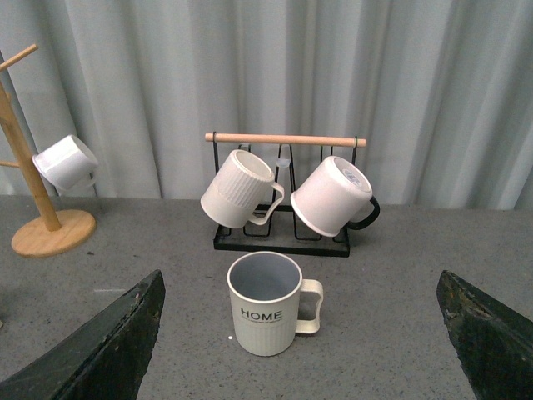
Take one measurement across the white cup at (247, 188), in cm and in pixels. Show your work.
Physical span: about 11.5 cm
Opposite edges: (224, 225), (265, 163)
Apparent span = sqrt((265 - 224)^2 + (225 - 163)^2) = 74 px
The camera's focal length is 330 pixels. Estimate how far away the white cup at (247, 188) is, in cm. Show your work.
Depth = focal length * physical span / apparent span = 330 * 11.5 / 74 = 51.3 cm
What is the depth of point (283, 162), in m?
0.492
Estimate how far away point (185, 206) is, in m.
0.682
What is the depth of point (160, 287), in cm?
9.6
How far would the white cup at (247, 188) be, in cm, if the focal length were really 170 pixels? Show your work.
Depth = focal length * physical span / apparent span = 170 * 11.5 / 74 = 26.4 cm
